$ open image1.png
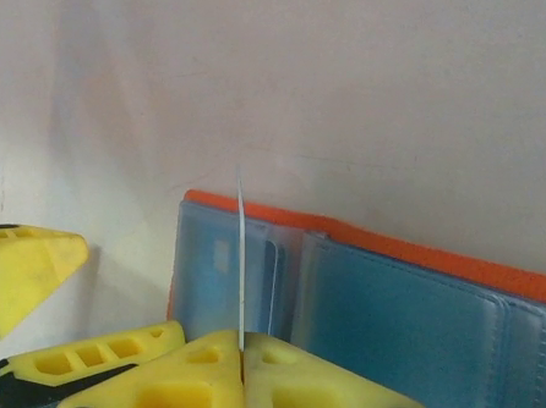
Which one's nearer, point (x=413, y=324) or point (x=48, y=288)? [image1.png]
In the depth comparison of point (x=413, y=324) and point (x=48, y=288), the closer one is point (x=413, y=324).
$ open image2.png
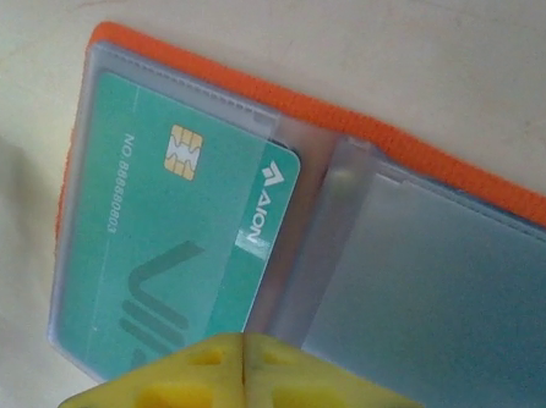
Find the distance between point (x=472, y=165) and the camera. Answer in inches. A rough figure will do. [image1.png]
The z-distance from the camera to point (x=472, y=165) is 5 inches.
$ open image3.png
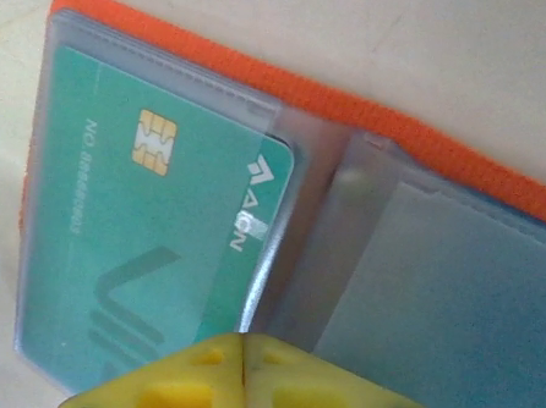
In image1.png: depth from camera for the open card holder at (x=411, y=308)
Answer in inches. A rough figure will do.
From the lens, the open card holder at (x=411, y=308) is about 5 inches away.
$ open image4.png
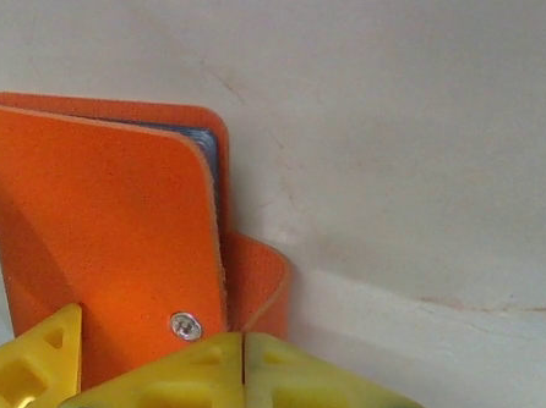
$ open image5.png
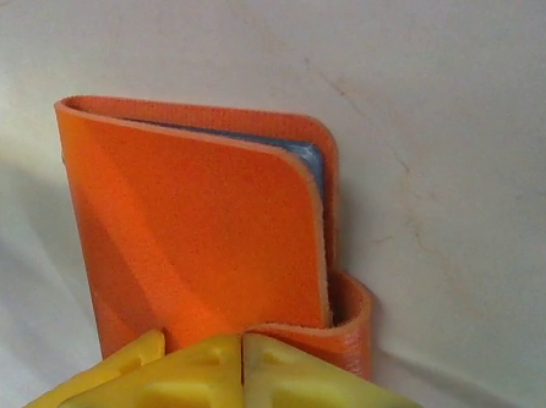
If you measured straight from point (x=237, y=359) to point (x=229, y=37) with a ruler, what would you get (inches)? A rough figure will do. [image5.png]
The distance from point (x=237, y=359) to point (x=229, y=37) is 2 inches.
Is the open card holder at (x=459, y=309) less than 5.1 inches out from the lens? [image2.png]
Yes
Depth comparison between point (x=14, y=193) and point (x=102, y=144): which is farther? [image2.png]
Given point (x=14, y=193) and point (x=102, y=144), the farther one from the lens is point (x=14, y=193).
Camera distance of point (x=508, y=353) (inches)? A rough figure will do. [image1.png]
Measured from the camera, point (x=508, y=353) is 4 inches away.
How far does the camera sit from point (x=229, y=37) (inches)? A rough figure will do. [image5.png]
Point (x=229, y=37) appears at a camera distance of 4 inches.
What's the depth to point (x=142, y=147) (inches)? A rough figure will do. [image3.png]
Point (x=142, y=147) appears at a camera distance of 3 inches.
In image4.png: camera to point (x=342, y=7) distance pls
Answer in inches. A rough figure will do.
Point (x=342, y=7) lies at roughly 4 inches from the camera.
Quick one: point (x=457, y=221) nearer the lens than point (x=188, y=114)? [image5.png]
Yes
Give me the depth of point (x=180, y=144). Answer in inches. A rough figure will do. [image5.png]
The distance between the lens and point (x=180, y=144) is 3 inches.
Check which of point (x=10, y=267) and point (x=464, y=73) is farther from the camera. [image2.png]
Of the two, point (x=10, y=267) and point (x=464, y=73), the farther is point (x=10, y=267).
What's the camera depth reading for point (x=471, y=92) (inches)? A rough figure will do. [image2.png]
Point (x=471, y=92) lies at roughly 4 inches from the camera.
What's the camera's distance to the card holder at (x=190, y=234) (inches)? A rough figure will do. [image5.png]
Measured from the camera, the card holder at (x=190, y=234) is 4 inches away.
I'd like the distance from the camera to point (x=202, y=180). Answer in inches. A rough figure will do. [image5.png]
The picture puts point (x=202, y=180) at a depth of 3 inches.
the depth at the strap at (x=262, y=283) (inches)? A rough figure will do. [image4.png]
Relative to the camera, the strap at (x=262, y=283) sits at a depth of 5 inches.
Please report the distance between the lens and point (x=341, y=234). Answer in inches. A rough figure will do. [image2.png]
From where the picture was taken, point (x=341, y=234) is about 4 inches away.
